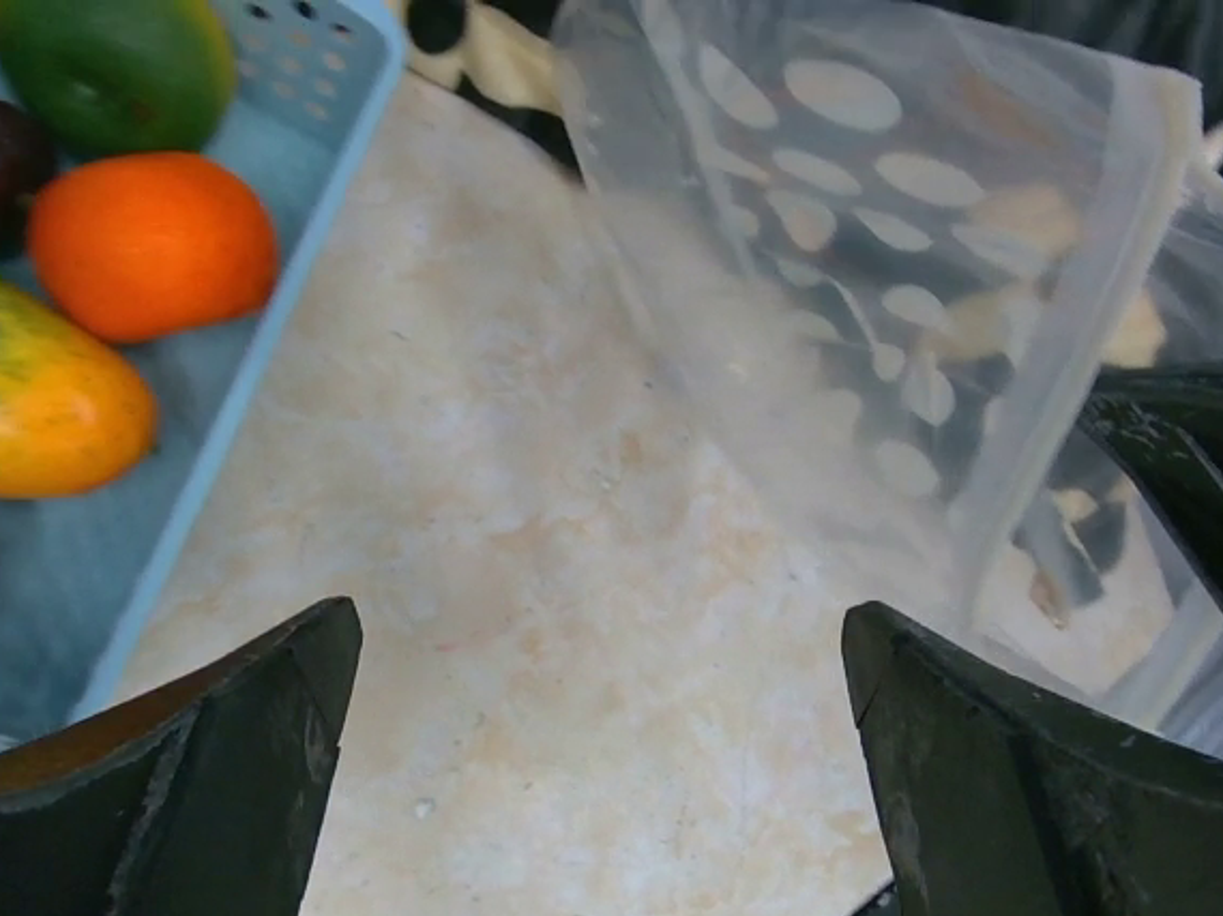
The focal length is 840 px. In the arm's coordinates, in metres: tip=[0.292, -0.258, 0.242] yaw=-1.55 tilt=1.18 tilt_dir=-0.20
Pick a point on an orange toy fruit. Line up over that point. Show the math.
Orange toy fruit: pixel (149, 245)
Where the gripper would land: (354, 685)
Error right in the image ≈ -0.091 m
Error up in the image ≈ 0.131 m
Image right, in the arm's axes = (cos(yaw), sin(yaw)) = (cos(-1.55), sin(-1.55)) = (0.021, -1.000)
Image up, in the arm's axes = (-sin(yaw), cos(yaw)) = (1.000, 0.021)
Move = error right * image right + error up * image up = -0.091 * (0.021, -1.000) + 0.131 * (1.000, 0.021) = (0.129, 0.094) m
Goal = tip + move = (0.292, -0.258) + (0.129, 0.094) = (0.421, -0.164) m
Distance to move = sqrt(0.129^2 + 0.094^2) = 0.160 m
Lined up before moving (within 0.02 m)? 0.160 >= 0.02, so no
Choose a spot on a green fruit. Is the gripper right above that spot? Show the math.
Green fruit: pixel (125, 76)
Where the gripper would land: (354, 685)
Error right in the image ≈ -0.107 m
Error up in the image ≈ 0.198 m
Image right, in the arm's axes = (cos(yaw), sin(yaw)) = (cos(-1.55), sin(-1.55)) = (0.021, -1.000)
Image up, in the arm's axes = (-sin(yaw), cos(yaw)) = (1.000, 0.021)
Move = error right * image right + error up * image up = -0.107 * (0.021, -1.000) + 0.198 * (1.000, 0.021) = (0.196, 0.111) m
Goal = tip + move = (0.292, -0.258) + (0.196, 0.111) = (0.488, -0.147) m
Distance to move = sqrt(0.196^2 + 0.111^2) = 0.225 m
Lined up (within 0.02 m)? 0.225 >= 0.02, so no
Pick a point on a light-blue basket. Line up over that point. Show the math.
Light-blue basket: pixel (31, 659)
Where the gripper would land: (354, 685)
Error right in the image ≈ -0.114 m
Error up in the image ≈ 0.005 m
Image right, in the arm's axes = (cos(yaw), sin(yaw)) = (cos(-1.55), sin(-1.55)) = (0.021, -1.000)
Image up, in the arm's axes = (-sin(yaw), cos(yaw)) = (1.000, 0.021)
Move = error right * image right + error up * image up = -0.114 * (0.021, -1.000) + 0.005 * (1.000, 0.021) = (0.003, 0.114) m
Goal = tip + move = (0.292, -0.258) + (0.003, 0.114) = (0.295, -0.144) m
Distance to move = sqrt(0.003^2 + 0.114^2) = 0.114 m
Lined up before moving (within 0.02 m)? 0.114 >= 0.02, so no
